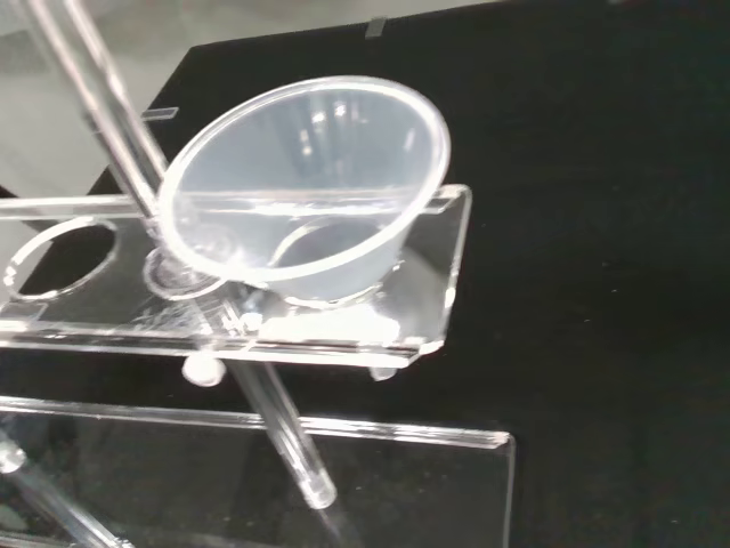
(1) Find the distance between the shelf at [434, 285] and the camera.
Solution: 21.7 centimeters.
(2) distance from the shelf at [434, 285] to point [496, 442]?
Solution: 19.3 centimeters.
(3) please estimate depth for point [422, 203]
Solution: 18.8 centimeters.
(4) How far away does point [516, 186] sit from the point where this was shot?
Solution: 53.6 centimeters.
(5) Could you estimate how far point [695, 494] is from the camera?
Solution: 34.0 centimeters.
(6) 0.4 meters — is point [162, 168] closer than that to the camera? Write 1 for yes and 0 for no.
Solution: 1
